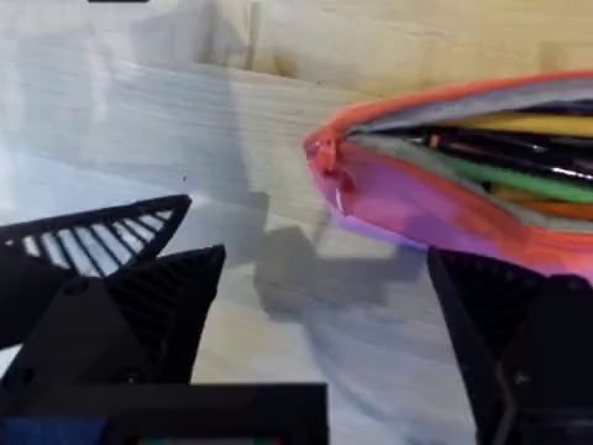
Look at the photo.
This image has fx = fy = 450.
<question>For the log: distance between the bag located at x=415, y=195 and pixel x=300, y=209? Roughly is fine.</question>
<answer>Around 4 inches</answer>
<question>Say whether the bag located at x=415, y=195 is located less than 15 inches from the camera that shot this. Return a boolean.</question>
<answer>True</answer>
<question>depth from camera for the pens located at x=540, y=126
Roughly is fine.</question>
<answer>Around 9 inches</answer>
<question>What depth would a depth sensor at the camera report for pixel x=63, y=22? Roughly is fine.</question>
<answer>Around 14 inches</answer>
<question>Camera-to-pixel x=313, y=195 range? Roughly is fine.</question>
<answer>Around 12 inches</answer>
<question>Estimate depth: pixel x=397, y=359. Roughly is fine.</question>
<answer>Around 12 inches</answer>
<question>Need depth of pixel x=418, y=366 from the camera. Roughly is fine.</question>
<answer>Around 11 inches</answer>
